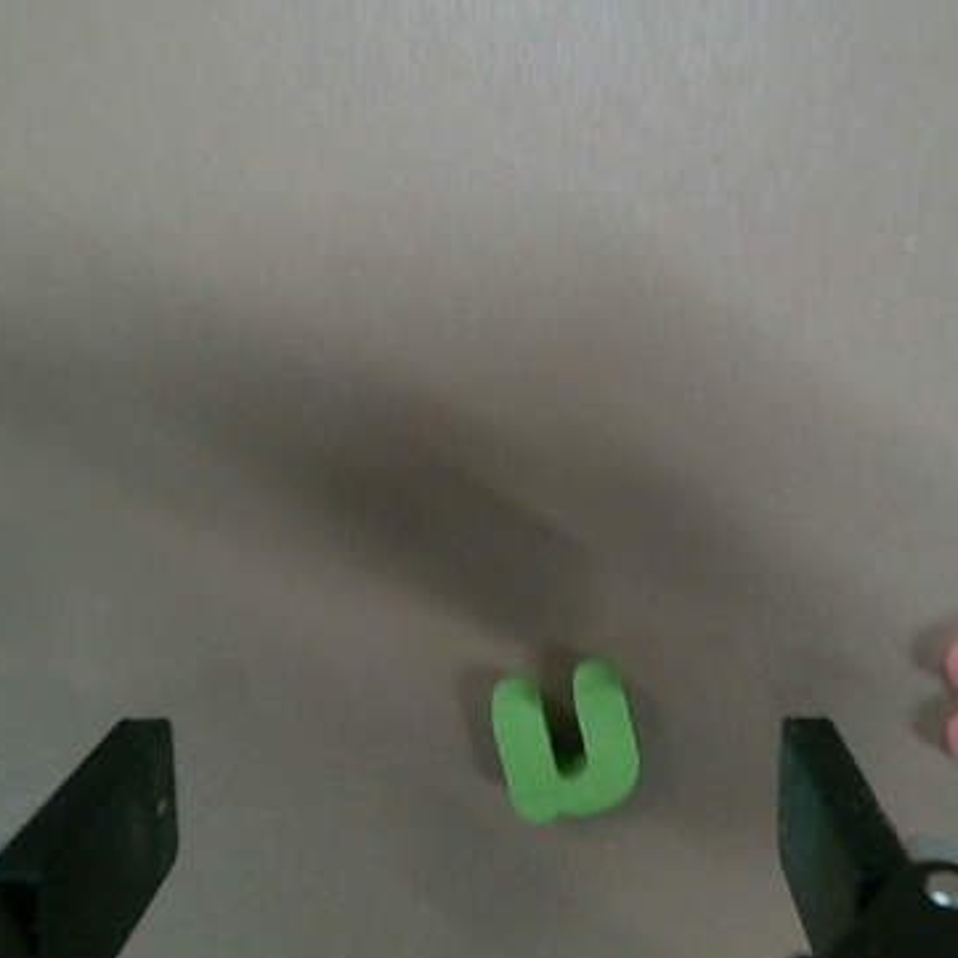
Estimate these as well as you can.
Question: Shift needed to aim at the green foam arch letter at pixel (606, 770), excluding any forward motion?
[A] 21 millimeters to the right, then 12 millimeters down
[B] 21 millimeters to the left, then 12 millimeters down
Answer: [A]

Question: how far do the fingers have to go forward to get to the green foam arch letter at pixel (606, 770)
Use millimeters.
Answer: 13 millimeters.

